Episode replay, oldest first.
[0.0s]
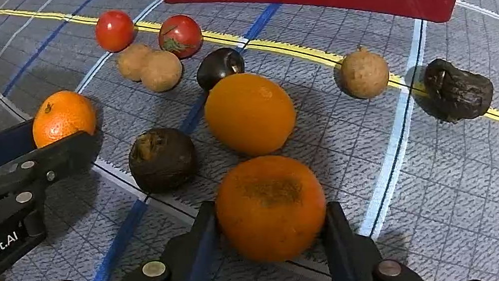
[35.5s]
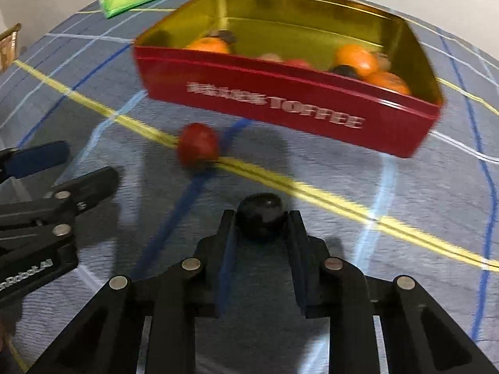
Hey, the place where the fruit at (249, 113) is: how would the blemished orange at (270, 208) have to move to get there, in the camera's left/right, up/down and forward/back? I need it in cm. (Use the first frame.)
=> left by 1, up by 3, forward by 3
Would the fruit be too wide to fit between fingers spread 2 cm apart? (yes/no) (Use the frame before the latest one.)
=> Yes
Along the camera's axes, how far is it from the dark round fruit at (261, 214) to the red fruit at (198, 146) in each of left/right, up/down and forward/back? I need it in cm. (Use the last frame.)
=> left by 4, up by 3, forward by 3
